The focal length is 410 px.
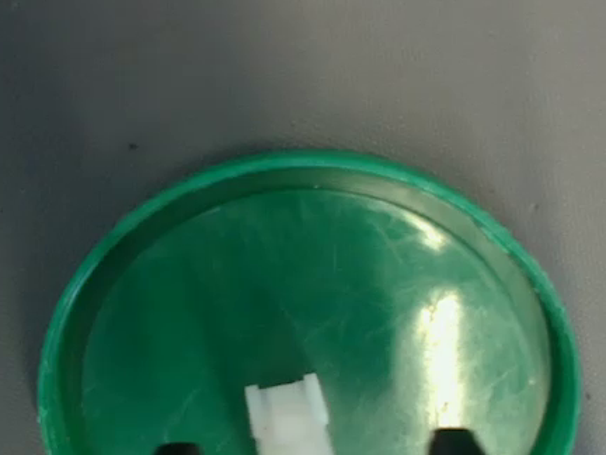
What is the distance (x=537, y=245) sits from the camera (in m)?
0.12

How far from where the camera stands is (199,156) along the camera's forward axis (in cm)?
12.1

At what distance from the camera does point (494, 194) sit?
0.13 m

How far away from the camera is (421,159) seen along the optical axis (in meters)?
0.13

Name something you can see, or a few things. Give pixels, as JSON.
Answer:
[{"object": "lid", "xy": [174, 309]}]
